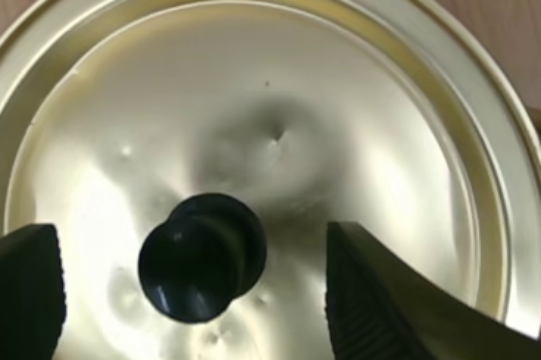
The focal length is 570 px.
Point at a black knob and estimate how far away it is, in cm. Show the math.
Position in the image: (203, 256)
Edges: (167, 222), (238, 294)
Size in pixels = √((238 − 167)² + (294 − 222)²) = 101 px
Actual size ≈ 2.3 cm
Distance = focal length × actual size ÷ size in pixels = 570 × 2.3 ÷ 101 = 13.0 cm
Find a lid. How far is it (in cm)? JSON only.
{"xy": [268, 71], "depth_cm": 15.2}
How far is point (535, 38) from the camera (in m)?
0.21
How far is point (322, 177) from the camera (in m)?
0.15
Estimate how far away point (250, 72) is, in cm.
15.3
